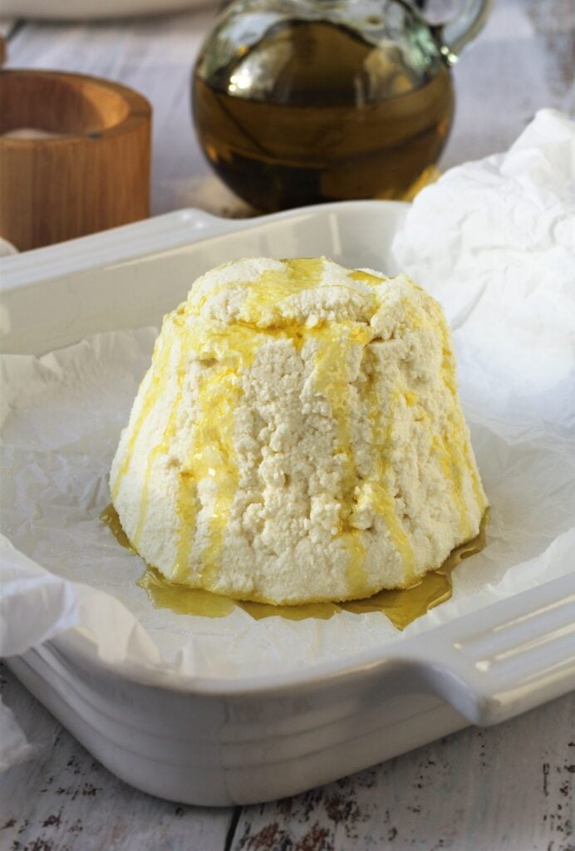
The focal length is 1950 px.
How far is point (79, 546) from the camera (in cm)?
61.5
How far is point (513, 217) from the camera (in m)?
0.706
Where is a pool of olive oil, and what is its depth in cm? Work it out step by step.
Position in the image: (383, 600)
Edges: (138, 582), (451, 593)
Span in the image = √((451 - 138)² + (593 - 582)²) = 313 px
Real span ≈ 9.5 cm
Distance = focal length · real span / span in the image = 1950 · 9.5 / 313 = 59.2 cm
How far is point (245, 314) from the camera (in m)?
0.593
